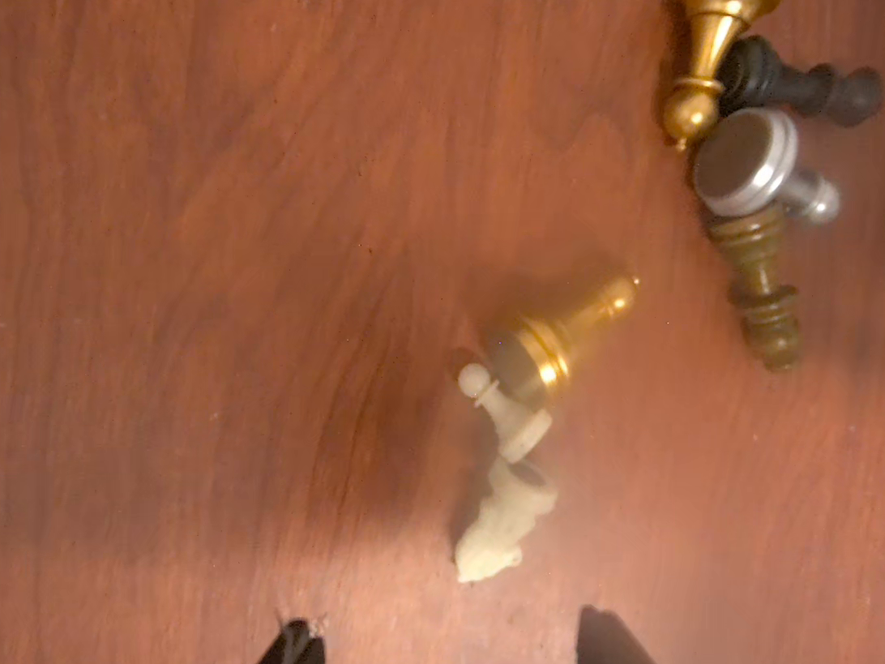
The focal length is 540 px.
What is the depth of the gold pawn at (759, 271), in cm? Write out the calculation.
True size ≈ 4.3 cm
Opposite edges: (744, 216), (787, 368)
Size in pixels = √((787 − 744)² + (368 − 216)²) = 158 px
Depth = focal length × true size ÷ size in pixels = 540 × 4.3 ÷ 158 = 14.7 cm
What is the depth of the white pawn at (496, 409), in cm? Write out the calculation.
True size ≈ 2.5 cm
Opposite edges: (459, 374), (535, 445)
Size in pixels = √((535 − 459)² + (445 − 374)²) = 104 px
Depth = focal length × true size ÷ size in pixels = 540 × 2.5 ÷ 104 = 13.0 cm
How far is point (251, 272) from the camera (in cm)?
13.5
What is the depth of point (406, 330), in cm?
14.2
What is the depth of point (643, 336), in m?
0.154
